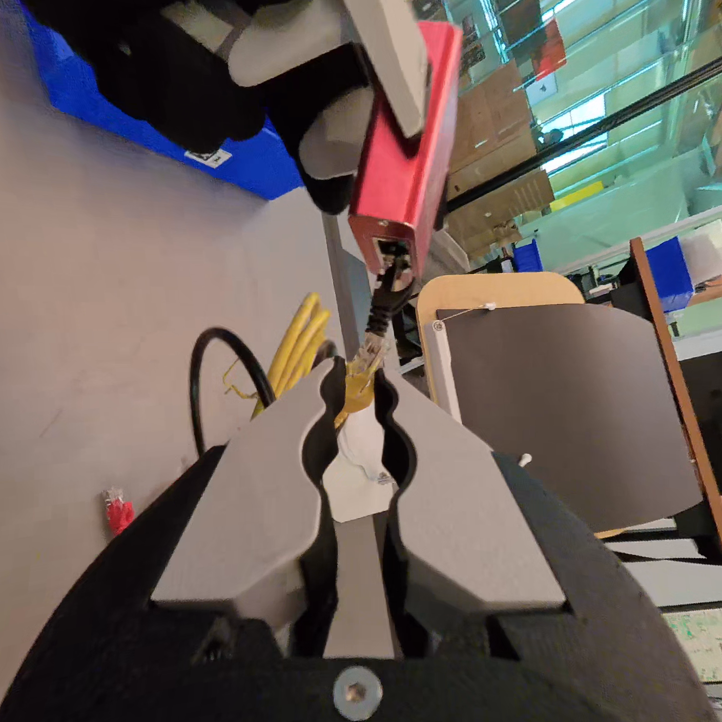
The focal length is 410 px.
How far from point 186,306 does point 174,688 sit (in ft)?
1.342

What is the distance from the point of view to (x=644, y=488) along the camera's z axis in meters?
0.494

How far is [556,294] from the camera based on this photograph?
558 mm

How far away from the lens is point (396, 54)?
0.126m

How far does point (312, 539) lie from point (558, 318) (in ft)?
1.805

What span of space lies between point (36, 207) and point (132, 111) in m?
0.189

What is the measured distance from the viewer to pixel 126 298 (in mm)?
365

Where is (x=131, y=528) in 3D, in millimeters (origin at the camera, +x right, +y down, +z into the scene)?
(-42, 31, 72)

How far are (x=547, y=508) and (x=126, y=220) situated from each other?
429 mm

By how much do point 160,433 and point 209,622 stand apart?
0.329m

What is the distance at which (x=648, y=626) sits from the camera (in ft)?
0.184

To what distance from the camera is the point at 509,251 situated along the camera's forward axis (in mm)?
4930

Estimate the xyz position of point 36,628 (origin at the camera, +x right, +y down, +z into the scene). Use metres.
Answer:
(-0.201, 0.166, 0.238)

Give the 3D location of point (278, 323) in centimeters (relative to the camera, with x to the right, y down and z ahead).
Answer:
(-10.3, -4.3, 52.8)

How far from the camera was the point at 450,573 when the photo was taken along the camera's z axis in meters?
0.063

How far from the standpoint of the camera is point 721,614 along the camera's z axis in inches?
44.97

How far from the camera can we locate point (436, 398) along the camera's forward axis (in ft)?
1.554

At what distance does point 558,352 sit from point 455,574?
52.2 centimetres
